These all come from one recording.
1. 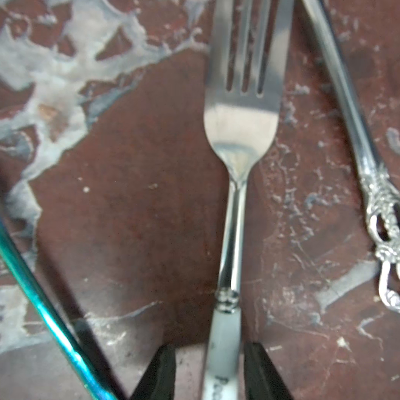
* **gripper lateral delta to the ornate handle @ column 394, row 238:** 0.07 meters to the right.
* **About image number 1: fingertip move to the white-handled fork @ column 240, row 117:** 0.01 meters to the right, then 0.08 meters up, then 0.02 meters forward.
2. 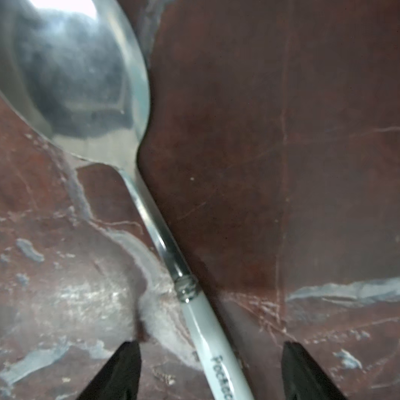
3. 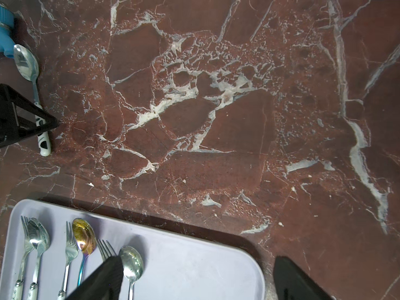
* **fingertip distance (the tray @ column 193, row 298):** 0.17 meters.
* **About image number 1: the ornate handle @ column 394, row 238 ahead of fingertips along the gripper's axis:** 0.02 meters.
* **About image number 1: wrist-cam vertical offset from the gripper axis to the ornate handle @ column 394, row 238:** 0.04 meters up.
